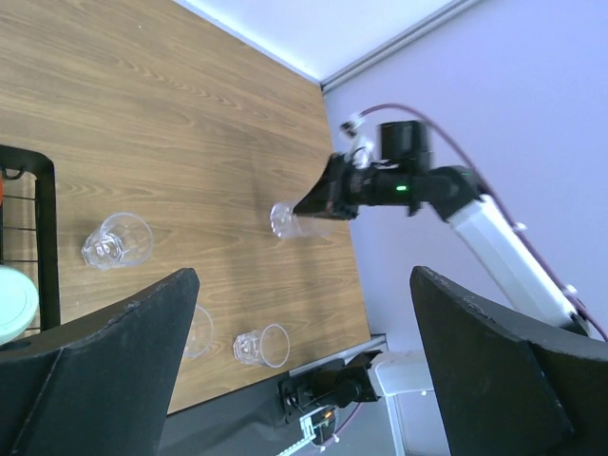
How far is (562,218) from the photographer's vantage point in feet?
2.42

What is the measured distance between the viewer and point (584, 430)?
6.0 centimetres

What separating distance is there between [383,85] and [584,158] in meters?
0.51

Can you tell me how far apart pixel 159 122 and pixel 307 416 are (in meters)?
0.57

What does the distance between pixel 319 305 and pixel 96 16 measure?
64.1cm

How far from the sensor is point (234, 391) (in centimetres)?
57.5

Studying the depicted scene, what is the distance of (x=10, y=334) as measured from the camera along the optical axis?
279mm

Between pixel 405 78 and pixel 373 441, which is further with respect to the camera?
pixel 405 78

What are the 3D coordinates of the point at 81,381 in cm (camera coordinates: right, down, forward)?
(-4.6, 3.0, 7.4)

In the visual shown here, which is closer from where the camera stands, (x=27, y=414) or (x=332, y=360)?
(x=27, y=414)

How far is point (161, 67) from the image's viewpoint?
623 millimetres

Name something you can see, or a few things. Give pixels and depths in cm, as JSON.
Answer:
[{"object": "held tumbler", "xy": [286, 221], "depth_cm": 68.7}]

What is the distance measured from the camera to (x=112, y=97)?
53.9 cm

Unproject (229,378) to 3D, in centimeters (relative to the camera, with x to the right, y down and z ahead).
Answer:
(-12.1, 23.0, 57.6)

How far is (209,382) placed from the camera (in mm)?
547

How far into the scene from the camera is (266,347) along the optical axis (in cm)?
65.2

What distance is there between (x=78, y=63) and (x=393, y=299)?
2.655ft

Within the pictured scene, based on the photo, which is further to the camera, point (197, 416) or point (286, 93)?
point (286, 93)
